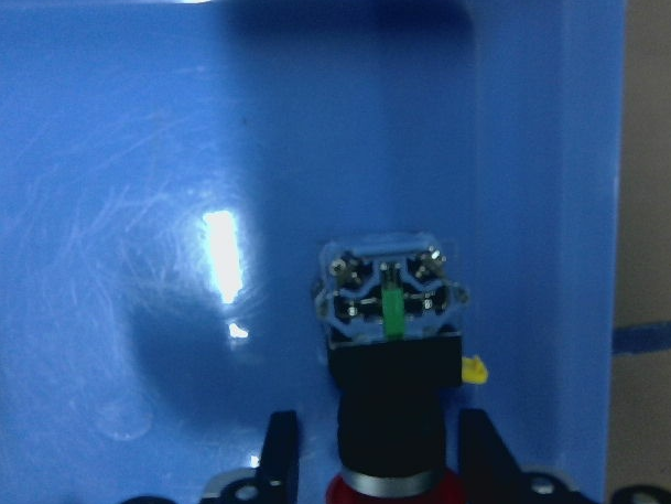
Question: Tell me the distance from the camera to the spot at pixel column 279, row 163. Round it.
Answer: 14 cm

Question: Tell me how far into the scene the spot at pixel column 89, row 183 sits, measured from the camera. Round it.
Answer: 14 cm

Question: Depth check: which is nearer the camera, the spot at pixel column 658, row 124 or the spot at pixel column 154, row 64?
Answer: The spot at pixel column 154, row 64

